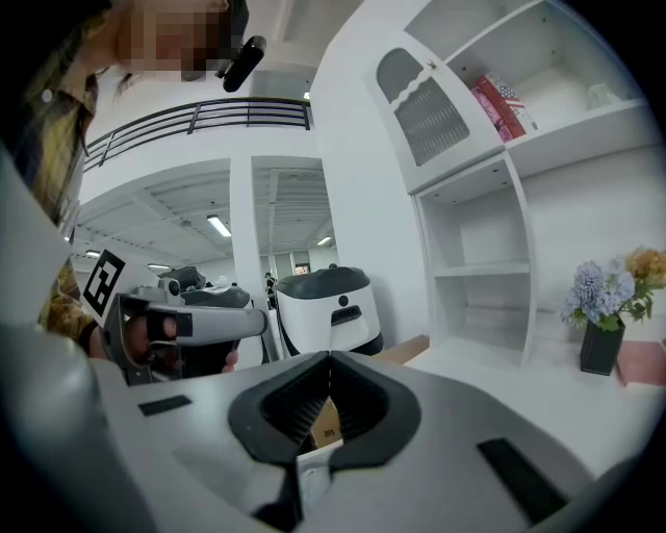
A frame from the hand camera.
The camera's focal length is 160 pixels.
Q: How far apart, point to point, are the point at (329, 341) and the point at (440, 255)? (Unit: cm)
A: 56.5
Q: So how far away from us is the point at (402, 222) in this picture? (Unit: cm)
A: 77.0
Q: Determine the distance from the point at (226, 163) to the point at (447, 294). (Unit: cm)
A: 203.9
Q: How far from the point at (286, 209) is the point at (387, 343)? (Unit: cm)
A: 304.4
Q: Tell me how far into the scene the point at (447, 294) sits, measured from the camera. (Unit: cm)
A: 44.0
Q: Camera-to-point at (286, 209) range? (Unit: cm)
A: 309.0
